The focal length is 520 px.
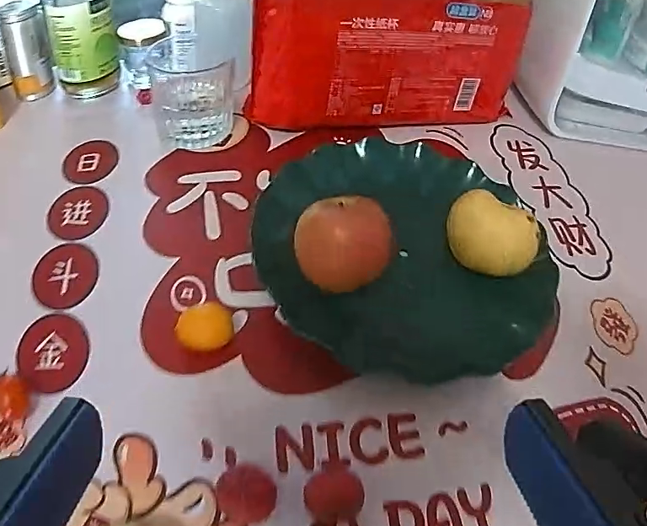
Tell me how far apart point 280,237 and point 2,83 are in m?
0.42

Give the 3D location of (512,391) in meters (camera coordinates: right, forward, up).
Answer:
(0.133, 0.339, -0.089)

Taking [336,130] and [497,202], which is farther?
[336,130]

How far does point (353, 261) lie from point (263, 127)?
218 mm

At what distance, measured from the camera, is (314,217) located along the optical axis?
13.64 inches

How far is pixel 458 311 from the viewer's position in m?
0.37

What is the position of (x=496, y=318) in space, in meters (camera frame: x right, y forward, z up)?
(0.128, 0.366, -0.040)

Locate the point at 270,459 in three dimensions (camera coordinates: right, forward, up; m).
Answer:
(-0.030, 0.291, -0.117)

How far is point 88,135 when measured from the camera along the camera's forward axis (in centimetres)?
46.4

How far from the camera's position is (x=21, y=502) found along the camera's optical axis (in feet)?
0.23

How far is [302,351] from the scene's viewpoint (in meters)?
0.34

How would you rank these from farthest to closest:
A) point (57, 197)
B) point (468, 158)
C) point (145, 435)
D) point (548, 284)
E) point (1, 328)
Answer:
point (468, 158) → point (57, 197) → point (548, 284) → point (1, 328) → point (145, 435)

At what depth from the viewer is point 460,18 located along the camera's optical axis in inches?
16.82

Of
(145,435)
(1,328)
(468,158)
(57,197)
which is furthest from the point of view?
(468,158)

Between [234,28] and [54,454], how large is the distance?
46.7 centimetres

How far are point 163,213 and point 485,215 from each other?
0.826ft

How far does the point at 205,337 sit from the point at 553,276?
0.26 meters

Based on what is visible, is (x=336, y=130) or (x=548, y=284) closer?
(x=548, y=284)

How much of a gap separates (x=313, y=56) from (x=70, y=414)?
393 mm

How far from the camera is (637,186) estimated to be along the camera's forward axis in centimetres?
52.0

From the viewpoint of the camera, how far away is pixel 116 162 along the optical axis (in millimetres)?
441

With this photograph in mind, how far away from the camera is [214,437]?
0.30 m

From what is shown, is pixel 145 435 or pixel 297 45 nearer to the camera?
pixel 145 435
